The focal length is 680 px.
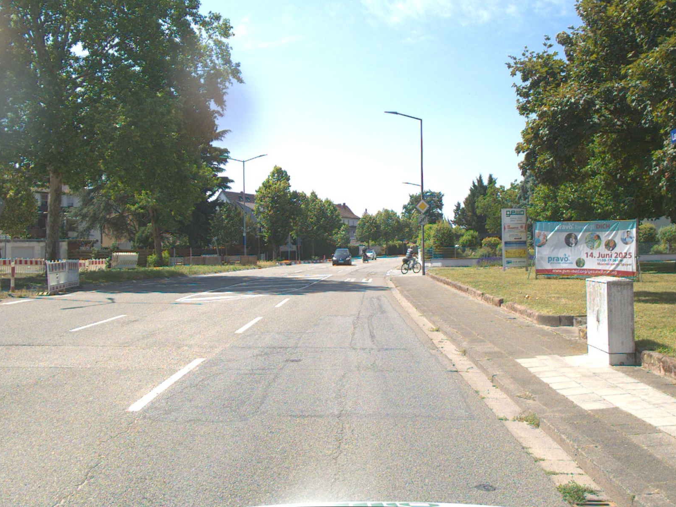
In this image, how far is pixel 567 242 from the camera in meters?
23.4

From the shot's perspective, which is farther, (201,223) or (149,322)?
(201,223)

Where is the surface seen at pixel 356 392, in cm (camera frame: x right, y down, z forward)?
(20, 143, 739)

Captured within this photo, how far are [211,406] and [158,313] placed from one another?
9989 millimetres

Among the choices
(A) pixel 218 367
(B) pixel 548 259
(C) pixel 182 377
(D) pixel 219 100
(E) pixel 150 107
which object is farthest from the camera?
(D) pixel 219 100

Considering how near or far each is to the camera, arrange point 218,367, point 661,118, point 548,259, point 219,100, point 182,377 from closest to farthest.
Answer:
point 182,377 → point 218,367 → point 661,118 → point 548,259 → point 219,100

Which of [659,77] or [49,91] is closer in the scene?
[659,77]

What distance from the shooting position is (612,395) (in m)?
6.69

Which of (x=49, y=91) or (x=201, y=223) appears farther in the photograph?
(x=201, y=223)

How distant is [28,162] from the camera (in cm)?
3063

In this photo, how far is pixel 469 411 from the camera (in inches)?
258

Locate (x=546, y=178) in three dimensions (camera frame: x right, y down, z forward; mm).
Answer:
(5457, -1861, 17767)

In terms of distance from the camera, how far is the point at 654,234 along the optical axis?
180 feet

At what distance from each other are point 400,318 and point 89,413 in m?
9.77

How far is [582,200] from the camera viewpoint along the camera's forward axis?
30.5 m

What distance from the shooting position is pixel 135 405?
21.8 feet

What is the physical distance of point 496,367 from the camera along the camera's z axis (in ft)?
27.9

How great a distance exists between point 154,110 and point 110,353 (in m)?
19.7

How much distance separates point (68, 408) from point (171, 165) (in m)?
29.5

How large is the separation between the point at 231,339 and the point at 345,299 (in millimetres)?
10137

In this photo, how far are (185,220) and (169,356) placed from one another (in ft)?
190

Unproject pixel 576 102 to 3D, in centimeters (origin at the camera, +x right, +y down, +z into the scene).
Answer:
(481, -289, 1365)

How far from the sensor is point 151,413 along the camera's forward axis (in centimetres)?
644
